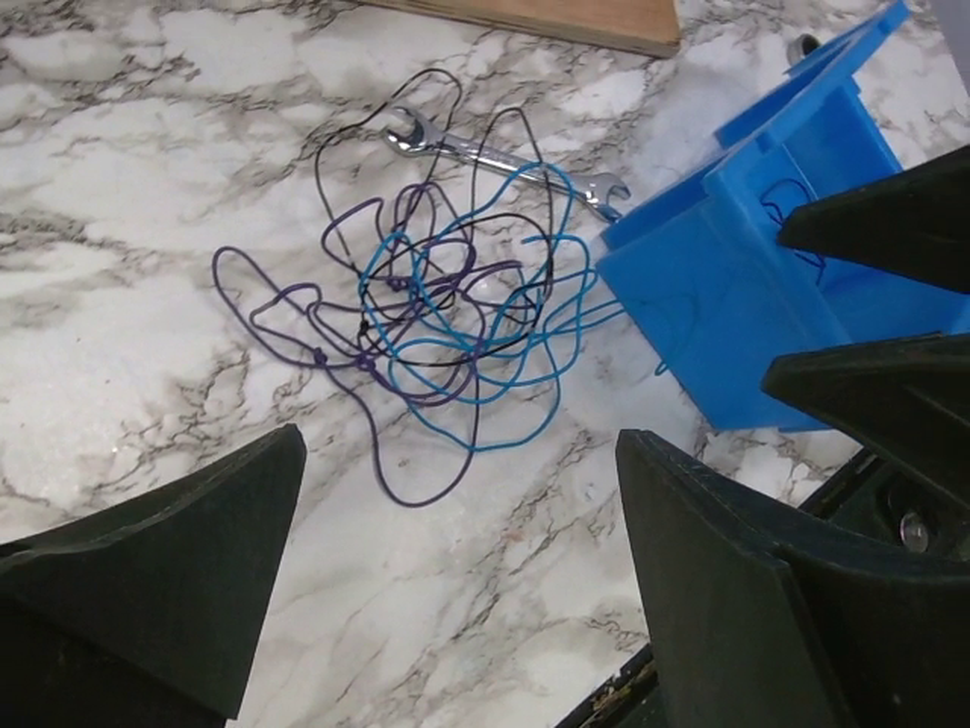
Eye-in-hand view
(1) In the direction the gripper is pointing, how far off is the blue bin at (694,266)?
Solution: 135 mm from the fingertips.
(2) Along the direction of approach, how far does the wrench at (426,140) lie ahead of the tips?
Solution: 207 mm from the fingertips.
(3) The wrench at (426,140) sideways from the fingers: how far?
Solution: Approximately 26 mm to the left.
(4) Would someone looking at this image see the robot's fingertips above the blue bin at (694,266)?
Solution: No.
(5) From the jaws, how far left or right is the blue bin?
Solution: From here, 103 mm to the right.
